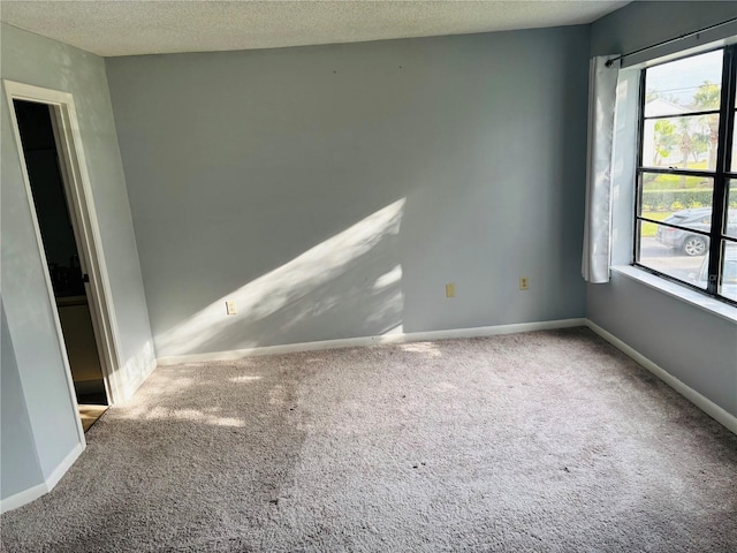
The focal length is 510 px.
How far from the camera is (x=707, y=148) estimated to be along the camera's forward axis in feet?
9.42

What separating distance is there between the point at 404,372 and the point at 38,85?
9.19 feet

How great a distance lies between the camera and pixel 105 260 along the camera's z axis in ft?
11.0

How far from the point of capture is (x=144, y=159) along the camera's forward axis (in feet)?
12.2

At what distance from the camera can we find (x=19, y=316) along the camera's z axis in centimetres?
239

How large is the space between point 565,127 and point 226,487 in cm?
338

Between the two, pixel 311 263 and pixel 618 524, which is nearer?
pixel 618 524

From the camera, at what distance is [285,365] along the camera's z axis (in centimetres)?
388

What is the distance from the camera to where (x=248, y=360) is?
4.04 meters

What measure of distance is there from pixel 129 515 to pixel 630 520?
2185 mm

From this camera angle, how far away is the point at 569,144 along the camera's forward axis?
391 cm

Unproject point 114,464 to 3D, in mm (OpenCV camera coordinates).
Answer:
(-1366, 1013, 2746)

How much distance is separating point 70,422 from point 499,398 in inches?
97.1

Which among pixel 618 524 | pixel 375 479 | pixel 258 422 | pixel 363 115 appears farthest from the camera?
pixel 363 115

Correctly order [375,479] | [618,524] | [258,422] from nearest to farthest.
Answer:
1. [618,524]
2. [375,479]
3. [258,422]

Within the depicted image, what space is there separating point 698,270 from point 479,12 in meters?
2.02

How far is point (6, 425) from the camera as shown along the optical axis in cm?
234

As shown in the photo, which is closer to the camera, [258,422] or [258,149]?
[258,422]

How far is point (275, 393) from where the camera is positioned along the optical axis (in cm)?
345

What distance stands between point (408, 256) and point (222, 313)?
153cm

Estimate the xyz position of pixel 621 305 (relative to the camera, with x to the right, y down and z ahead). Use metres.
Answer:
(1.84, 0.21, 3.71)

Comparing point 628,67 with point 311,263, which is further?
point 311,263

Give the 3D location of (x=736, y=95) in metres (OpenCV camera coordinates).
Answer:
(1.90, -0.94, 2.64)
